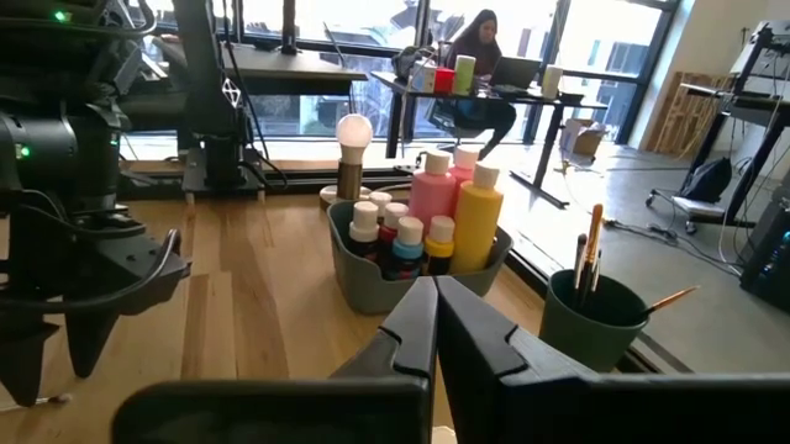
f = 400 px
Input: For grasp planning: is the width of the tall yellow bottle located at x=478, y=209 less than 7.7cm? True or false?
Output: true
Input: Which way in the image, up or down, should the robot move the tall yellow bottle located at x=478, y=209 to put it at the grey bin located at x=372, y=294?
Output: down
Input: Where the grey bin located at x=372, y=294 currently is, that's where the tall pink bottle located at x=432, y=185 should go; what's the move in the camera's left/right, up/down and forward/back directions? Report lengths in centimeters. Positive means left and up and forward.
Output: [6.5, -11.6, -2.5]
